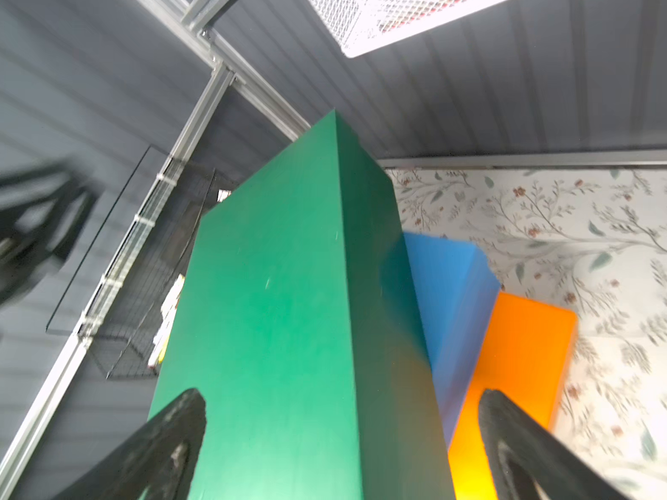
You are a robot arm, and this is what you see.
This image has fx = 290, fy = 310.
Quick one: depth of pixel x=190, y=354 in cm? 28.9 centimetres
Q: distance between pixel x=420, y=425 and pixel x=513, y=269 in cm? 34.9 centimetres
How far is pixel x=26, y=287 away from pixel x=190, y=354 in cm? 13.5 centimetres
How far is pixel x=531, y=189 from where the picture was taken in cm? 47.4 centimetres
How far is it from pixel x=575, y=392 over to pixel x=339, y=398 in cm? 37.0 centimetres
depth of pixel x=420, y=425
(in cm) 19.9 centimetres
